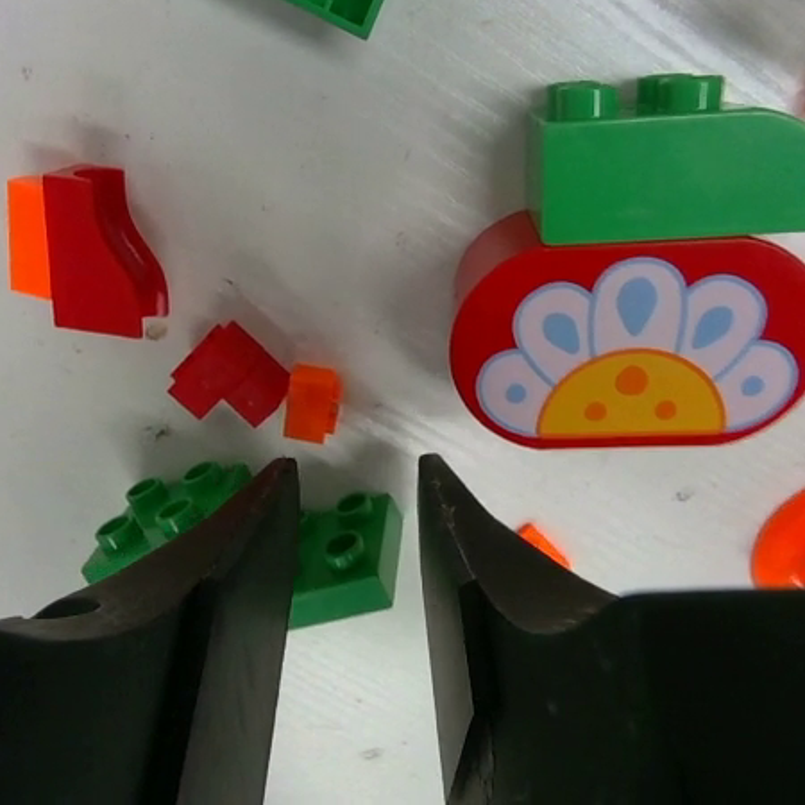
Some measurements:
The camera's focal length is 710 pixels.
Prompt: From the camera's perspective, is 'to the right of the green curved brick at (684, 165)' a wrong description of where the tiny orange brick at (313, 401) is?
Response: yes

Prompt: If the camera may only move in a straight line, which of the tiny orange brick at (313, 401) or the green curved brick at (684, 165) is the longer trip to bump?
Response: the tiny orange brick

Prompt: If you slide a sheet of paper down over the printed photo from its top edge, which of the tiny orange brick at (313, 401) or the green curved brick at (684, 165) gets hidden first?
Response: the green curved brick

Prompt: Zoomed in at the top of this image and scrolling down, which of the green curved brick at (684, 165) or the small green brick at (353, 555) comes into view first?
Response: the green curved brick

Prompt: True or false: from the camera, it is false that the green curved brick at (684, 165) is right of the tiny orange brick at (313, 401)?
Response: false

